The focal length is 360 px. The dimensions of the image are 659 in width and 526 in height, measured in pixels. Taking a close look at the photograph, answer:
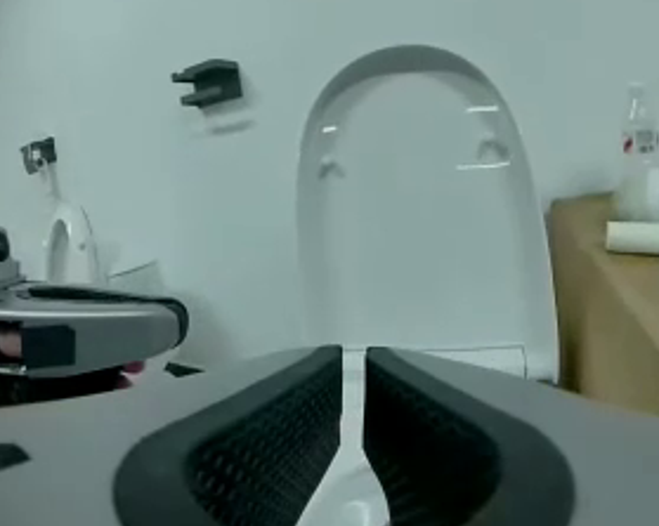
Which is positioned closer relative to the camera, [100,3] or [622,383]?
[622,383]

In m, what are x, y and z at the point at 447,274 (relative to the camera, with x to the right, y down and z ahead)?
(0.177, 0.021, 0.528)

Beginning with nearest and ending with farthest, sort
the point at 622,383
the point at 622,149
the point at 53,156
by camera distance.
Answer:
the point at 622,383 → the point at 622,149 → the point at 53,156

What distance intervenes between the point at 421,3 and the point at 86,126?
1290mm

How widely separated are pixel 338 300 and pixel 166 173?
779mm

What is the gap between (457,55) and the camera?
42.6 centimetres

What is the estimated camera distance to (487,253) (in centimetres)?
49.8

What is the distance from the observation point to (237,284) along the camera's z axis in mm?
1080

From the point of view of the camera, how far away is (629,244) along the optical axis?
36.8 cm

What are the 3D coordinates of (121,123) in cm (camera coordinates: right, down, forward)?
(-73.2, -45.2, 108.2)

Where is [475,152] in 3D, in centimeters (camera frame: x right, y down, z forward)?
(21.4, -15.6, 47.3)

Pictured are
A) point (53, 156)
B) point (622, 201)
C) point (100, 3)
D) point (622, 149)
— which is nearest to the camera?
point (622, 201)

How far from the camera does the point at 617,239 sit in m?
0.377

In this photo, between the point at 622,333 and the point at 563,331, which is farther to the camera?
the point at 563,331

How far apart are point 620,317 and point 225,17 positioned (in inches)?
40.86

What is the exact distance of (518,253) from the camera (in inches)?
18.80

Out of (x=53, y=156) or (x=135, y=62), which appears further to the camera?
(x=53, y=156)

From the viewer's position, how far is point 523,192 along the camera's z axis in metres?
0.447

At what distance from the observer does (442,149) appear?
490 millimetres

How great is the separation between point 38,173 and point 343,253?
5.631 ft

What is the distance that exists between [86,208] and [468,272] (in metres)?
1.471

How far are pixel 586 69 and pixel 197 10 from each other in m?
0.999

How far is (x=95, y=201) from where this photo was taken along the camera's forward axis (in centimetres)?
127.5
